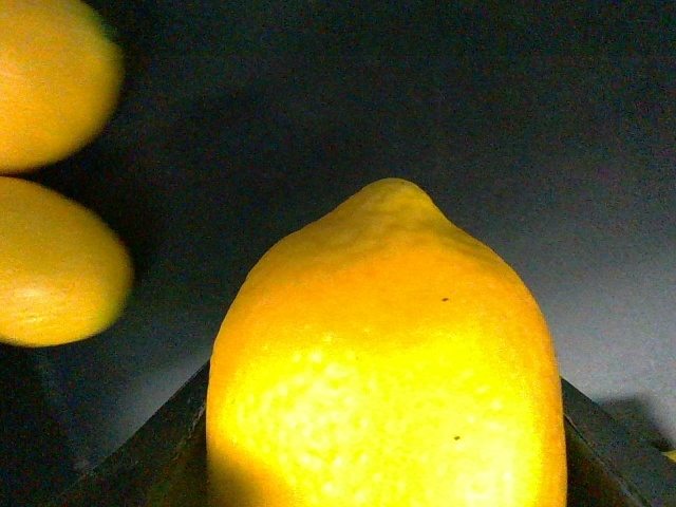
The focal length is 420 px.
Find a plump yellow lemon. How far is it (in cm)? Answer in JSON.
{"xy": [386, 372], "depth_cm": 5.8}
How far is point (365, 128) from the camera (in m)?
0.182
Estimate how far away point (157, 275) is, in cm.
18.7
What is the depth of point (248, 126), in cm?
18.6
